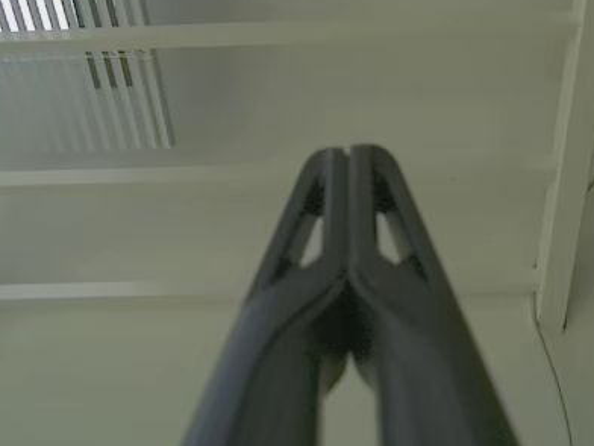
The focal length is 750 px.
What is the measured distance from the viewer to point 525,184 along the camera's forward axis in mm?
1060

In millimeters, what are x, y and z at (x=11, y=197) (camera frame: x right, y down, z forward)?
(-413, -38, 1106)

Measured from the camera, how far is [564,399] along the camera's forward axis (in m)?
1.05

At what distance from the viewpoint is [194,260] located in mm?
1084

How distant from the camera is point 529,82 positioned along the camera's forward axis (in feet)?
3.47

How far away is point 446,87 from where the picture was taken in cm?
106.8

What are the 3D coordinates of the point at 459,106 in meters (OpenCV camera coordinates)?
(0.246, -0.172, 1.087)

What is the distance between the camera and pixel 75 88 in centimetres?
101.1

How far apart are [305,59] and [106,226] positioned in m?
0.37

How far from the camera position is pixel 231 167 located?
90.8 centimetres

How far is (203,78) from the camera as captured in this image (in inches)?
42.25

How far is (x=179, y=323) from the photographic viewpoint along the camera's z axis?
111.9 cm

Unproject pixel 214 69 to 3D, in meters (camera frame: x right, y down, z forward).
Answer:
(-0.116, -0.222, 1.061)
